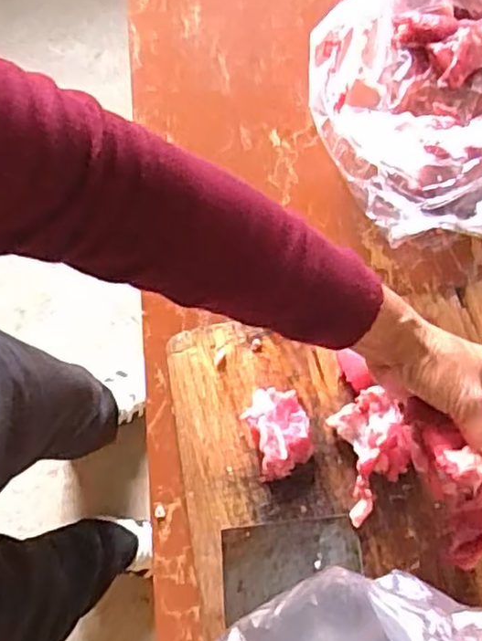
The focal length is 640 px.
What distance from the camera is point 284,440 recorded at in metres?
0.489

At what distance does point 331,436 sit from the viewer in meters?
0.505

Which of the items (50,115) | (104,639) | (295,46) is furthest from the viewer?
(104,639)

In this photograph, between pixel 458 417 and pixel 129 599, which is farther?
pixel 129 599

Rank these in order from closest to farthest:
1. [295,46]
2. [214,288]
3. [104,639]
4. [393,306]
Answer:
[214,288] < [393,306] < [295,46] < [104,639]

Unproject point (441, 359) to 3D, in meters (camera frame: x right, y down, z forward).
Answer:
(0.125, 0.024, 0.396)

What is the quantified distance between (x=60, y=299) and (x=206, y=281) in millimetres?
912

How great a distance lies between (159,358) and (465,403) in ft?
0.835

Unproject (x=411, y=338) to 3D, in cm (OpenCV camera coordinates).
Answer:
(10.6, 1.1, 39.6)

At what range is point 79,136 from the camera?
261 mm

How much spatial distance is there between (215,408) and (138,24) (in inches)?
14.68

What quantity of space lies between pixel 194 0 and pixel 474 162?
0.324 meters

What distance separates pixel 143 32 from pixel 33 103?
410 millimetres

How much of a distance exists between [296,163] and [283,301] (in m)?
0.255

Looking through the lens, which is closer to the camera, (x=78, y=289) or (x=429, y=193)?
(x=429, y=193)

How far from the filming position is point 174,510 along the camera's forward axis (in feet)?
1.718

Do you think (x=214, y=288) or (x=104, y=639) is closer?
(x=214, y=288)

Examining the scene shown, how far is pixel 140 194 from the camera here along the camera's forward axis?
0.291m

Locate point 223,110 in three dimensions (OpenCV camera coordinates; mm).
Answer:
(-16, -196, 593)

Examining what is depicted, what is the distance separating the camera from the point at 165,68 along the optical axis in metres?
0.603

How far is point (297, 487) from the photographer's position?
0.502 meters

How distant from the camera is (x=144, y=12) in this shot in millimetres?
607

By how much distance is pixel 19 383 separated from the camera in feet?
1.786
